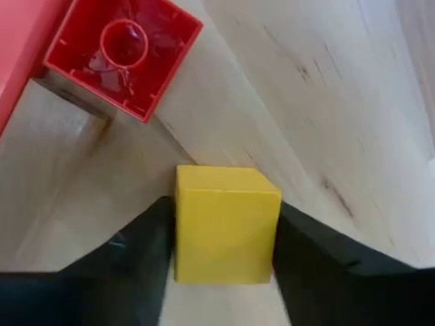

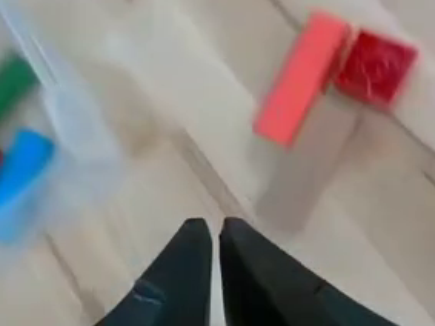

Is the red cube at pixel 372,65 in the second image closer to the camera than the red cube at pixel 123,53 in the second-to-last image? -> no
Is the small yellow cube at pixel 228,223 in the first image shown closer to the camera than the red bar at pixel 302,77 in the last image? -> yes
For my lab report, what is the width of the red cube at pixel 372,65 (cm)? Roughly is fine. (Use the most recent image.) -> 3 cm
